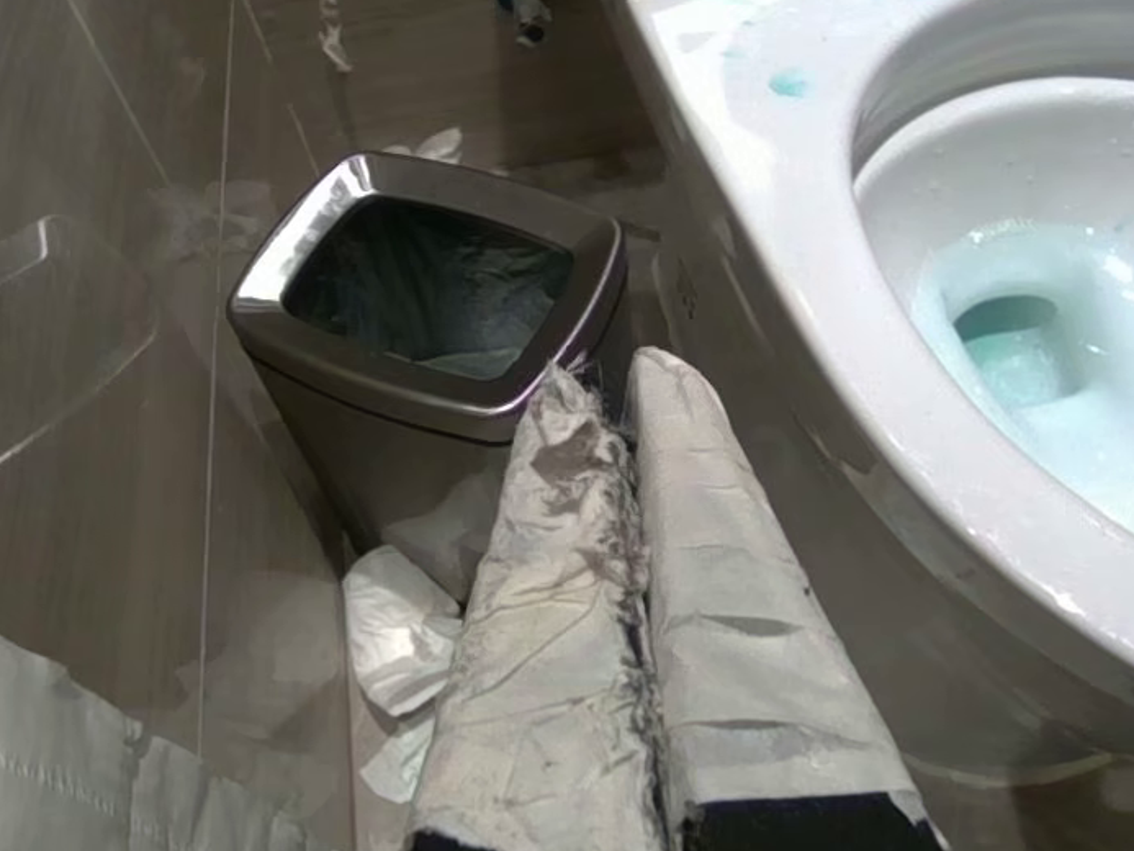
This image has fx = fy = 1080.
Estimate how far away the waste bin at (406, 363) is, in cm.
70.4
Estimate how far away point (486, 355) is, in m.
0.776
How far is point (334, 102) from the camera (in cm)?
105.4
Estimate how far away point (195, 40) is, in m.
0.776
